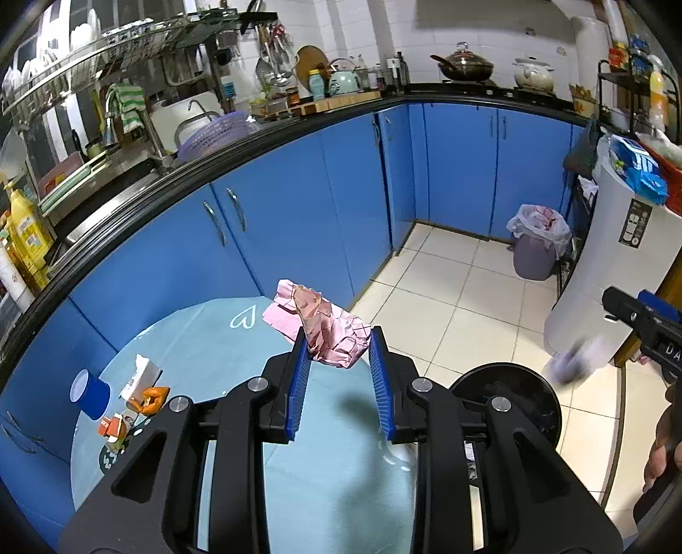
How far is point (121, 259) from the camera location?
356 millimetres

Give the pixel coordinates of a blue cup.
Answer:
(90, 393)

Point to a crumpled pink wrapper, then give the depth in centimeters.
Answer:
[329, 330], 12.1 centimeters

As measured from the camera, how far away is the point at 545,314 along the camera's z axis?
895mm

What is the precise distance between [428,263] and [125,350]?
127.7 cm

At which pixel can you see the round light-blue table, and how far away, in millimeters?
(204, 340), 352 millimeters

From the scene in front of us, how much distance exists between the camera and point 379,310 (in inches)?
44.12

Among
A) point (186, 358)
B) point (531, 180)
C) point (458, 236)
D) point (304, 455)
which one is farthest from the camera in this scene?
point (458, 236)

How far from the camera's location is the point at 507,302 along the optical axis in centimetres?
100.1

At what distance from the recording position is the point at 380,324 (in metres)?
1.062

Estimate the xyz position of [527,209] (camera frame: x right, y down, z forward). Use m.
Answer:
(0.889, -0.309, 0.990)

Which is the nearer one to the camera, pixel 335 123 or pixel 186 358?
pixel 186 358

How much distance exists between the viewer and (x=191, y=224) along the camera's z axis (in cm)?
46.7

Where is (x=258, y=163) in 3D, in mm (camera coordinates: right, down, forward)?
(-191, -263, 561)

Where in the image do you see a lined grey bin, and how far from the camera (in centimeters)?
(537, 248), 93.2 centimeters

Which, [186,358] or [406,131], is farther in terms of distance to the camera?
[406,131]

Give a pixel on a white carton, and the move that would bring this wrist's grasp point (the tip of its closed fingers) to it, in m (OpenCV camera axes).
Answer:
[141,376], offset (-0.283, 0.110, 0.144)

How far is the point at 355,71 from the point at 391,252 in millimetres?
1037

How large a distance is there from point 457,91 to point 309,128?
1024 mm

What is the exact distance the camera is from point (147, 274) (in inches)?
16.10

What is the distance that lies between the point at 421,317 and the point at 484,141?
2.887 ft

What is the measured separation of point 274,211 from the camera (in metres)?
0.649
